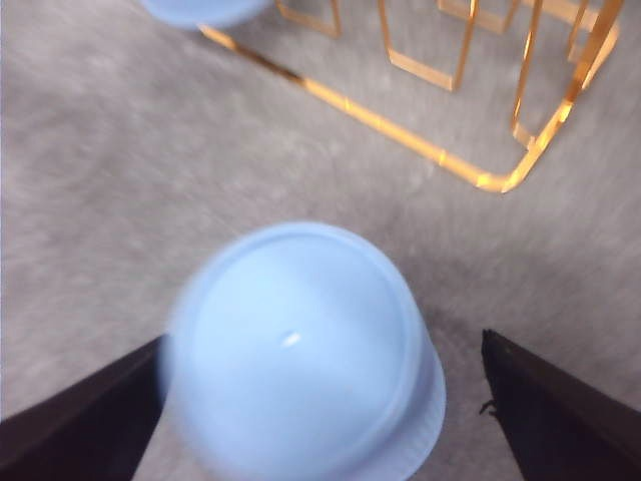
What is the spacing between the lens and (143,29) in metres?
0.31

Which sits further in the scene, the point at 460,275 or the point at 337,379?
the point at 460,275

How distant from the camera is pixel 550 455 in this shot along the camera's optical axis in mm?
91

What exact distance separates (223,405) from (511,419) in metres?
0.07

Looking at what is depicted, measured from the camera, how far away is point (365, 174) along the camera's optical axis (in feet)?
0.78

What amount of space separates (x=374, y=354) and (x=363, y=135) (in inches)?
6.84

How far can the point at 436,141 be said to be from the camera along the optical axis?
0.791ft

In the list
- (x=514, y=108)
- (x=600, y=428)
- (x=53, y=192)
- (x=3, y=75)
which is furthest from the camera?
(x=3, y=75)

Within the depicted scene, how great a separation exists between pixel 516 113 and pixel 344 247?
17.7 centimetres

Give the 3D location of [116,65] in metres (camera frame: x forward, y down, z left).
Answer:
(0.298, -0.114, 0.139)

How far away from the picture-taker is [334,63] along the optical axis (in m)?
0.27

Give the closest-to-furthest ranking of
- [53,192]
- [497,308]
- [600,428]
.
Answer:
[600,428], [497,308], [53,192]

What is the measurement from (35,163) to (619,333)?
32.0cm

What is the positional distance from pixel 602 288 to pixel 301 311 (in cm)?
15.9

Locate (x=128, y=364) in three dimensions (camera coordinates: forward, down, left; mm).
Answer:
(104, 29, 46)

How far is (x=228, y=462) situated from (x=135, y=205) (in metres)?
0.19

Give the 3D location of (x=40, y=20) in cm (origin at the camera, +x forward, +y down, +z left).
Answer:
(32.9, -15.9, 21.0)

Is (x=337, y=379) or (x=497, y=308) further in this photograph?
(x=497, y=308)

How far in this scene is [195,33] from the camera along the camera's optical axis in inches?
11.84

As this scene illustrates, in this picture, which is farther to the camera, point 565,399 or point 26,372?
point 26,372

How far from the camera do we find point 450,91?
25.3 cm

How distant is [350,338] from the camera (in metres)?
0.10

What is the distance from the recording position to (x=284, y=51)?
0.928 feet
